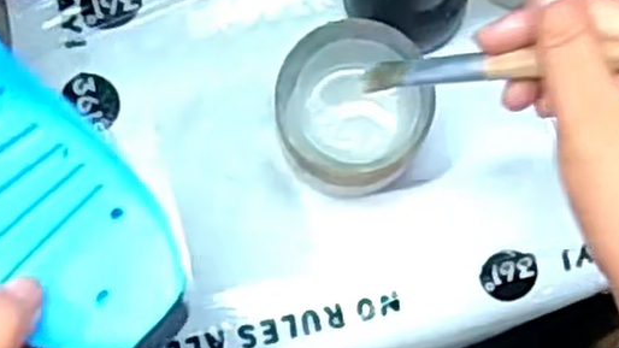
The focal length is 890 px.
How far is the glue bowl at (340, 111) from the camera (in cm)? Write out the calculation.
Endpoints: (354, 18), (354, 197)
Actual size: about 9.8 cm
Size in pixels = 197 - 18 = 179 px
Distance = focal length * actual size / size in pixels = 890 * 9.8 / 179 = 48.7 cm
